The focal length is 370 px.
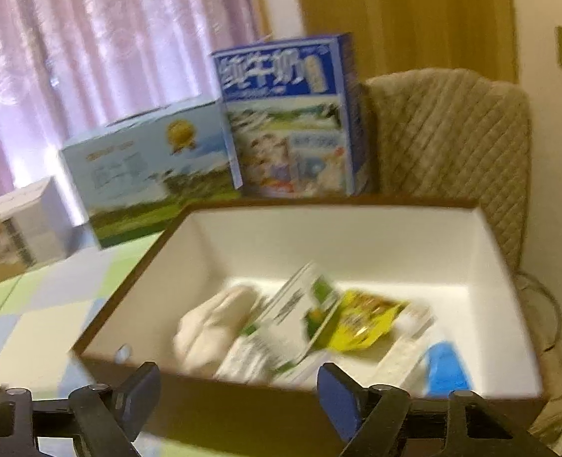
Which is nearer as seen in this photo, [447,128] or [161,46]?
[447,128]

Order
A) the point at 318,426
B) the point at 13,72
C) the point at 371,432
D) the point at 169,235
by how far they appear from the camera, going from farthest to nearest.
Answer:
the point at 13,72, the point at 169,235, the point at 318,426, the point at 371,432

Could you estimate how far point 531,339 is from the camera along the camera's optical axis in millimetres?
210

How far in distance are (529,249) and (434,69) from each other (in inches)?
19.75

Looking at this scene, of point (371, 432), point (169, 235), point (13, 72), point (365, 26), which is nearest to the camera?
point (371, 432)

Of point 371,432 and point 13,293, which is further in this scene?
point 13,293

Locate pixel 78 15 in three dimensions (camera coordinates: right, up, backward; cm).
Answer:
(-77.4, 90.7, -117.6)

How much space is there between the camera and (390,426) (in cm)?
7.1

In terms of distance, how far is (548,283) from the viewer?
0.73 metres

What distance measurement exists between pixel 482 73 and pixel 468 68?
1.57 inches

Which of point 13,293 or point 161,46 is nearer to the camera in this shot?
point 13,293

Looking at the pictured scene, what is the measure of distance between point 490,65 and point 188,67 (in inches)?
43.50

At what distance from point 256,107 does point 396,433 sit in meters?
0.60

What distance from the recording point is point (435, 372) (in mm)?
301

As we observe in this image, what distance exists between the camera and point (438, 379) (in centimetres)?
29.6

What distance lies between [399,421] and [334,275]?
15.12 inches

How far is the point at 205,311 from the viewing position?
14.03 inches

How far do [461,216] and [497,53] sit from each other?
57.5cm

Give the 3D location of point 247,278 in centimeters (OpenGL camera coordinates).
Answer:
(-4.5, -6.6, -48.9)

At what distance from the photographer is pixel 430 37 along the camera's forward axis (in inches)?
25.58

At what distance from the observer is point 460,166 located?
725mm

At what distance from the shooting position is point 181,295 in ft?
1.38

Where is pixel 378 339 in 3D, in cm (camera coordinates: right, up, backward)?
(10.3, -11.1, -36.4)
